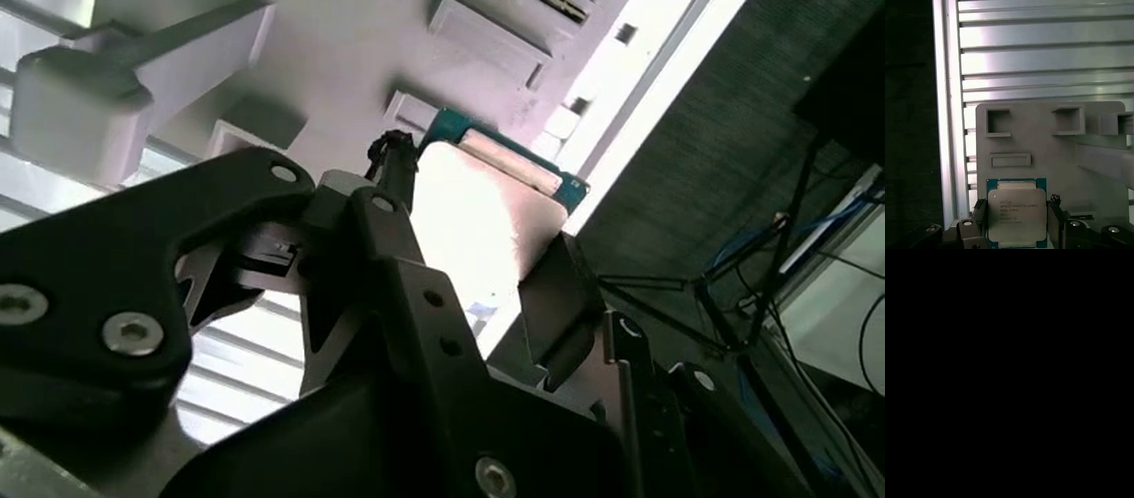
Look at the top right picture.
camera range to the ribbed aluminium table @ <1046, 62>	30.6 centimetres.
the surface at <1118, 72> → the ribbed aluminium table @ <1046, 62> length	11.1 centimetres.
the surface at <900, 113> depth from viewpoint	110.9 centimetres.
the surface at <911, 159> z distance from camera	110.2 centimetres.
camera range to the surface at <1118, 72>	31.2 centimetres.
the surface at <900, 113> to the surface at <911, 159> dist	25.7 centimetres.
